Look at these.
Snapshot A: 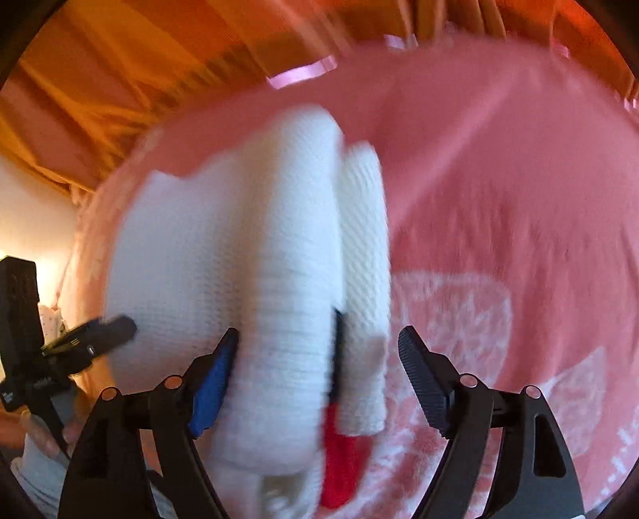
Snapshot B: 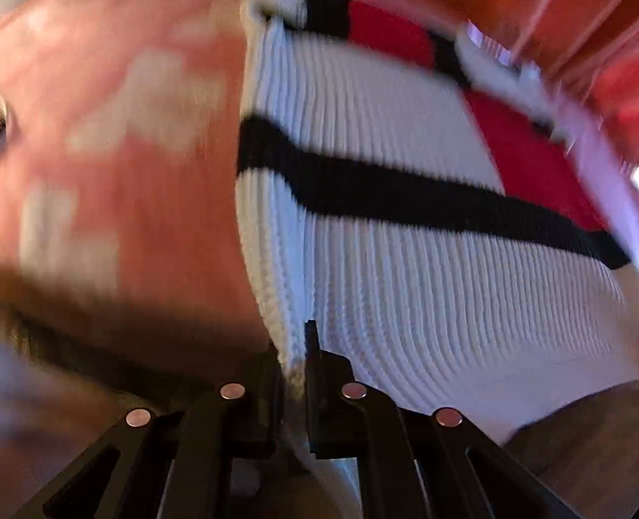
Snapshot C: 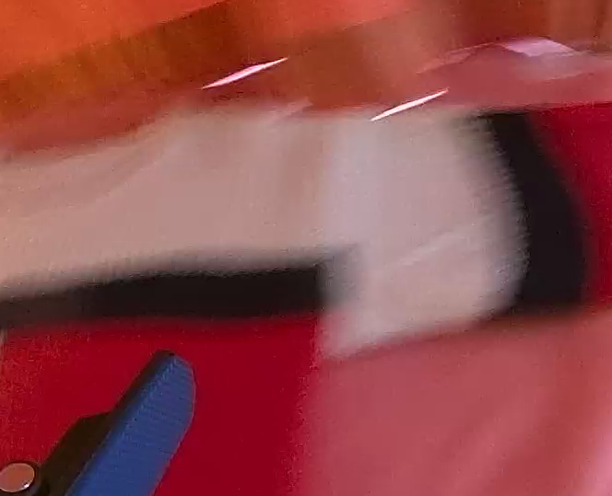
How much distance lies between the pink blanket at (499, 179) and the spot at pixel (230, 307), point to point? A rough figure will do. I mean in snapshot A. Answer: ~22cm
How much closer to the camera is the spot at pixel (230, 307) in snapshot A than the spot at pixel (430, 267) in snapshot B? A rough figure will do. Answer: 3cm
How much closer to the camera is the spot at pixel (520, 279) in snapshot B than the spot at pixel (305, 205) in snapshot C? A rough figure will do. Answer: 13cm
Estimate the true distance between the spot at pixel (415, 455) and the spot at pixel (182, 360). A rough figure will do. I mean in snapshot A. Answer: ~16cm
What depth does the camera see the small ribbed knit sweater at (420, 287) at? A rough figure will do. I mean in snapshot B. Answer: ~16cm
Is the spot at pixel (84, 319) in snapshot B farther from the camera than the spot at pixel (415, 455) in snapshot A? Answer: Yes
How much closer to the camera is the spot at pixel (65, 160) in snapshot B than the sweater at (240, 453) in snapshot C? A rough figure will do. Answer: 9cm
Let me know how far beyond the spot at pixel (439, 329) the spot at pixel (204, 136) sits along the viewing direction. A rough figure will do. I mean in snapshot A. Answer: ~19cm
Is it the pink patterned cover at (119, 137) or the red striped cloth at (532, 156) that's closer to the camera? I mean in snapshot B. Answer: The pink patterned cover
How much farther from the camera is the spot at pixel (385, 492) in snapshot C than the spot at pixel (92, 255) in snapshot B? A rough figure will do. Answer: 8cm
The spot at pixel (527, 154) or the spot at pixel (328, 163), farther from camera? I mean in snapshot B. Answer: The spot at pixel (527, 154)
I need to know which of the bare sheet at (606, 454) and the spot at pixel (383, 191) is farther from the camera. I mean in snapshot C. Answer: The spot at pixel (383, 191)
